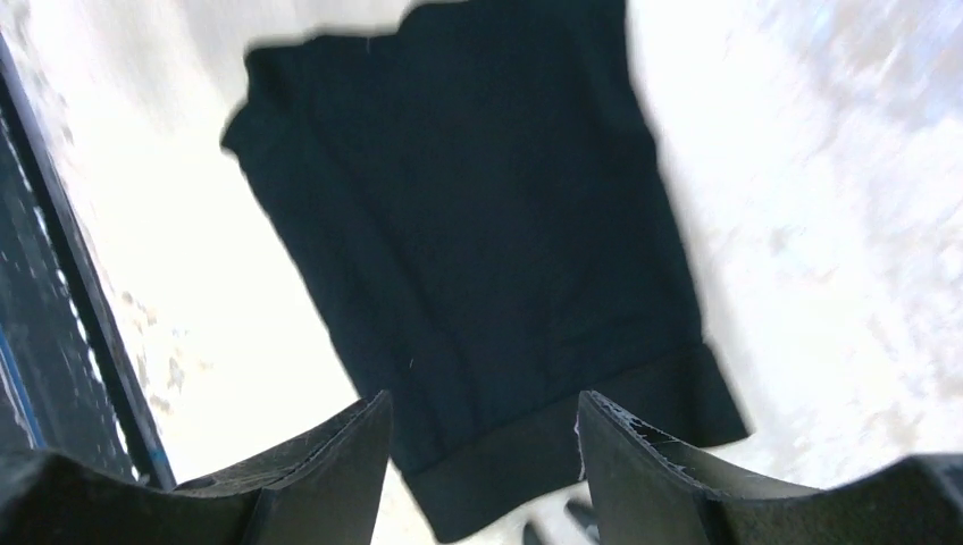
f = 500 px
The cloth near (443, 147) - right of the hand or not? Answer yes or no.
No
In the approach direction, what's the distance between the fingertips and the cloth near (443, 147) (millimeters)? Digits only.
126
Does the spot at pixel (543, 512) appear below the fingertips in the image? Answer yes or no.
Yes
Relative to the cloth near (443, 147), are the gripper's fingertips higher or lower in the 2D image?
Lower
